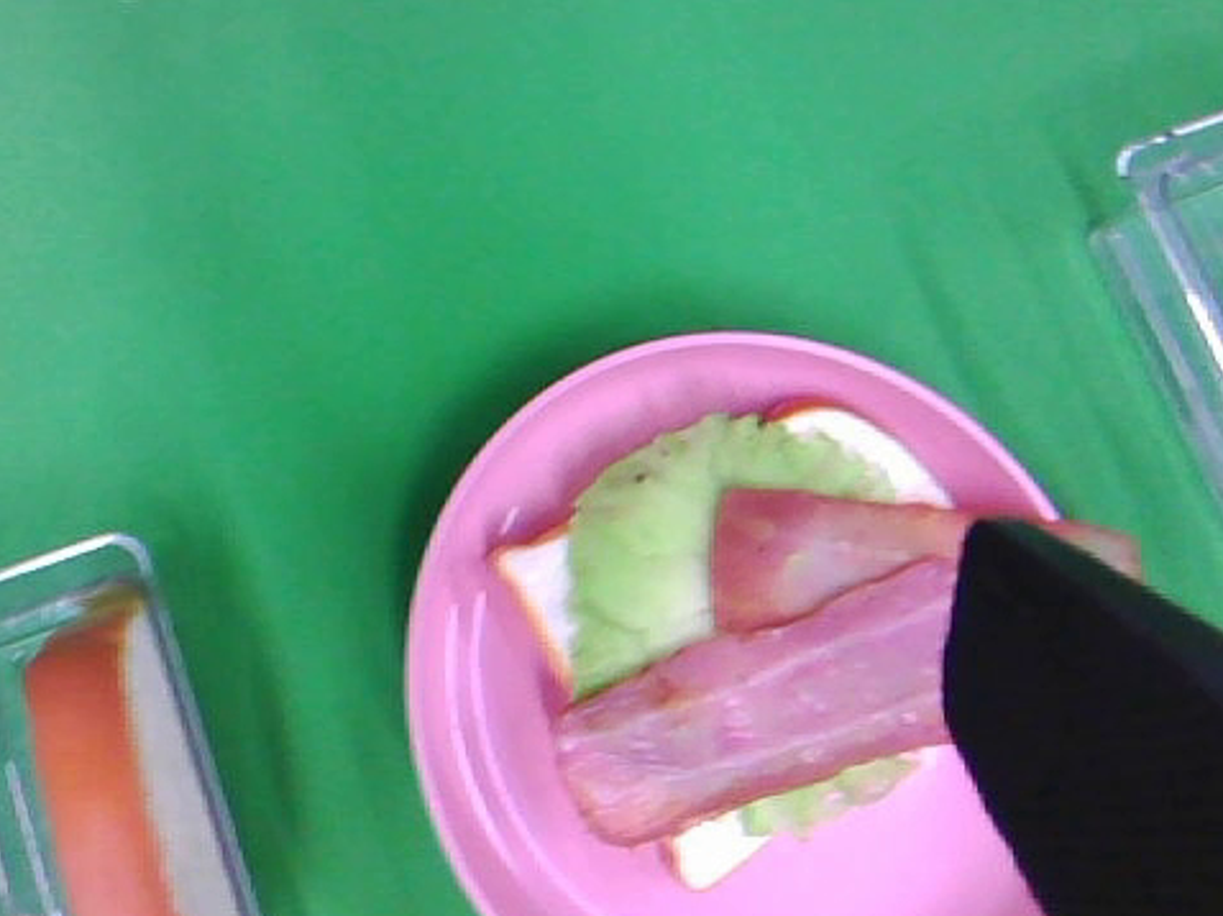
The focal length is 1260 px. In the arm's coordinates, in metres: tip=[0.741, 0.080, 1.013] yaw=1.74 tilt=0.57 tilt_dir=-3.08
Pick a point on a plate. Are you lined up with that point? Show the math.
Plate: at (914, 871)
Going straight down, the gripper lands at: (354, 567)
Gap right in the picture ≈ 0.170 m
Gap up in the picture ≈ -0.086 m
Picture right, in the arm's axes = (cos(yaw), sin(yaw)) = (cos(1.74), sin(1.74)) = (-0.168, 0.986)
Picture up, in the arm's axes = (-sin(yaw), cos(yaw)) = (-0.986, -0.168)
Move = gap right × picture right + gap up × picture up = 0.170 × (-0.168, 0.986) + (-0.086) × (-0.986, -0.168) = (0.056, 0.182) m
Target = tip + move = (0.741, 0.080) + (0.056, 0.182) = (0.797, 0.262) m
Distance to move = √(0.056² + 0.182²) = 0.190 m
Lined up (within 0.02 m)? 0.190 ≥ 0.02, so no
